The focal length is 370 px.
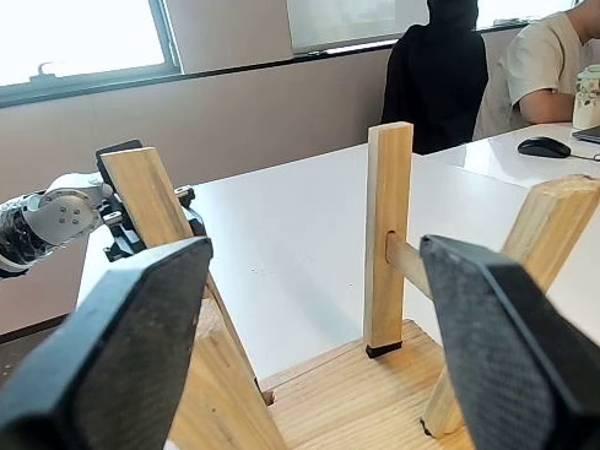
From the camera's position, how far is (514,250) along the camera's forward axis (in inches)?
7.52

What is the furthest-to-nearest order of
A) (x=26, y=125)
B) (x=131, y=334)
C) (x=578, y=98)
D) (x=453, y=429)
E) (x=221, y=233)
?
1. (x=26, y=125)
2. (x=578, y=98)
3. (x=221, y=233)
4. (x=453, y=429)
5. (x=131, y=334)

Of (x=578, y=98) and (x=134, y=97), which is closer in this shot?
(x=578, y=98)

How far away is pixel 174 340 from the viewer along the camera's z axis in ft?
0.280

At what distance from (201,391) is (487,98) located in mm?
1300

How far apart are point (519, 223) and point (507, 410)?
15.1cm

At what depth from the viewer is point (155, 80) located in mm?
1368

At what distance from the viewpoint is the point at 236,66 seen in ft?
4.767

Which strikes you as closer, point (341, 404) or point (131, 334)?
point (131, 334)

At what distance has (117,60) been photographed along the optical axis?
4.565 ft

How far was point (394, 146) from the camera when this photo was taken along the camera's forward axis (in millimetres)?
292

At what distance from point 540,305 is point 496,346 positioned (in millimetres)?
11

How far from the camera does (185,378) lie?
91 mm

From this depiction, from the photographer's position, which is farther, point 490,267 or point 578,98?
point 578,98

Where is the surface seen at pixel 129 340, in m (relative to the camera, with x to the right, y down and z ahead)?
(-0.030, 0.020, 0.069)

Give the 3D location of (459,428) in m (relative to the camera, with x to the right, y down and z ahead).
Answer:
(0.121, 0.155, 0.274)

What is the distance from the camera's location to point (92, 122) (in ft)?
4.393

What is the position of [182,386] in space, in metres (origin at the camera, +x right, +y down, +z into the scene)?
(-0.027, 0.038, 0.089)

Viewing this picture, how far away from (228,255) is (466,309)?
55.1 cm

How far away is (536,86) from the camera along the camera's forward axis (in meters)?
0.984

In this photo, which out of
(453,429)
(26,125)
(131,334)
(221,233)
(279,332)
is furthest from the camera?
(26,125)

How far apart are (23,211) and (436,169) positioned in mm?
704

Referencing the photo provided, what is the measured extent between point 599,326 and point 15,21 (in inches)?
66.32
